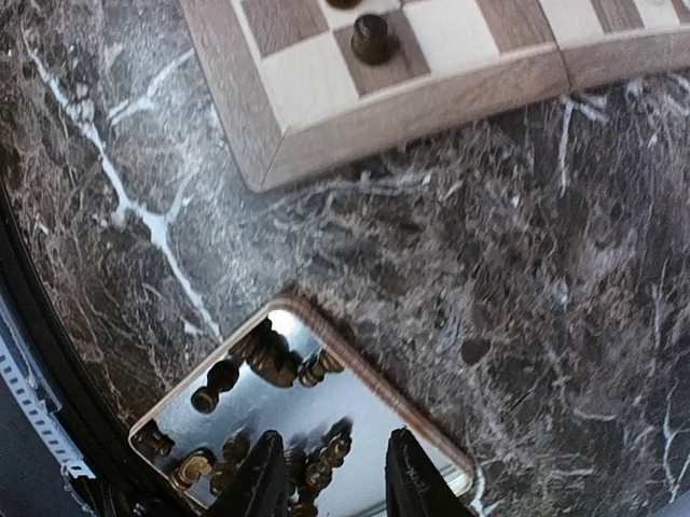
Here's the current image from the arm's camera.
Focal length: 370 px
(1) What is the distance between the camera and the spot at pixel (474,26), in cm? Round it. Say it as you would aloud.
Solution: Twelve centimetres
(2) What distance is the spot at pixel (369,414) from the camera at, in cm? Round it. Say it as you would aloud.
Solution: Twenty centimetres
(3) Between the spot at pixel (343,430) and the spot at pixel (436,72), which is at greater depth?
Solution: The spot at pixel (343,430)
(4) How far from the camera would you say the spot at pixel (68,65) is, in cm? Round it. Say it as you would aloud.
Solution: Sixteen centimetres
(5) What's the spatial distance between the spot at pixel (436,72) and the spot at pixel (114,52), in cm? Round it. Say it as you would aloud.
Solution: Seventeen centimetres
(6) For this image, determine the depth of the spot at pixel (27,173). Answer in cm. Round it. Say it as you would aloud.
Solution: Eighteen centimetres
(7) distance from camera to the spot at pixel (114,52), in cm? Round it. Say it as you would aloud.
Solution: Sixteen centimetres
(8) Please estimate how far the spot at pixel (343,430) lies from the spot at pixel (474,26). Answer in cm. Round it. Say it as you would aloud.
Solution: Twenty-one centimetres
